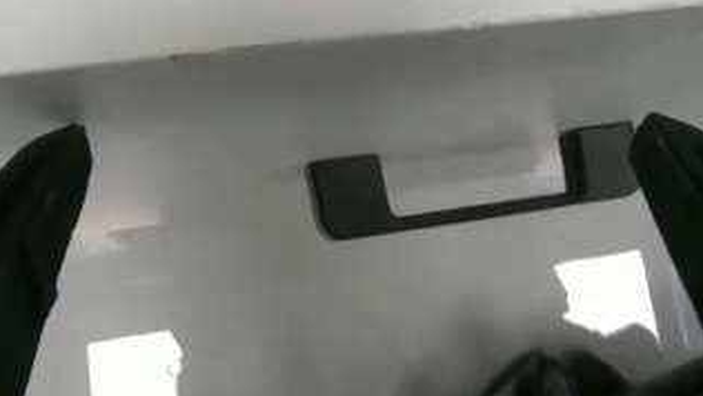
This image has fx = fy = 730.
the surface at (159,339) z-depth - 55 centimetres.
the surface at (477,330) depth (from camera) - 59 centimetres.
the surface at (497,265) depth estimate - 60 centimetres.
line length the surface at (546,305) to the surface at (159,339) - 31 centimetres.
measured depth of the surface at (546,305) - 60 centimetres.
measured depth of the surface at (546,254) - 61 centimetres.
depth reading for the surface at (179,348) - 55 centimetres.
